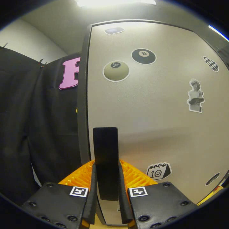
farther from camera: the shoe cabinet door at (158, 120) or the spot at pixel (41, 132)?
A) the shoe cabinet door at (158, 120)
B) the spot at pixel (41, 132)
B)
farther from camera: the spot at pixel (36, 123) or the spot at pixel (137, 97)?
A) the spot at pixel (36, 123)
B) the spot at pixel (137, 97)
A)
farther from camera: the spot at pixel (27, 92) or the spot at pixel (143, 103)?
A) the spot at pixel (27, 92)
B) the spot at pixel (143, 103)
A)
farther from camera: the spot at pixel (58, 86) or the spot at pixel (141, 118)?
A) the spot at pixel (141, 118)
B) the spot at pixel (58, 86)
B)
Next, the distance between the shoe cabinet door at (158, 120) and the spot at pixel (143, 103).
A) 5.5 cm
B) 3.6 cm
B)
